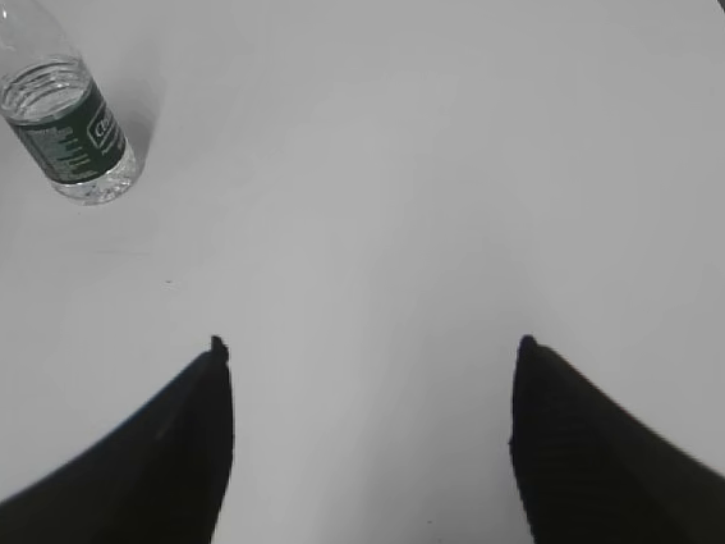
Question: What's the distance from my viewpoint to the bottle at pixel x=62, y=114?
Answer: around 15.5 inches

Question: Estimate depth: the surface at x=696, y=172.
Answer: around 17.9 inches

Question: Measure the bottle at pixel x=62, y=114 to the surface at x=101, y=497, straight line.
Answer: around 14.8 inches

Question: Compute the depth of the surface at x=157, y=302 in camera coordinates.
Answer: around 16.3 inches

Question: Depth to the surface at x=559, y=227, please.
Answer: around 17.0 inches

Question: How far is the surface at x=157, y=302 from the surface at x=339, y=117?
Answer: around 8.2 inches

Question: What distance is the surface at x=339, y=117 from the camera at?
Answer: around 20.0 inches

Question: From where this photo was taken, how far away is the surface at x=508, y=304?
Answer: around 15.7 inches

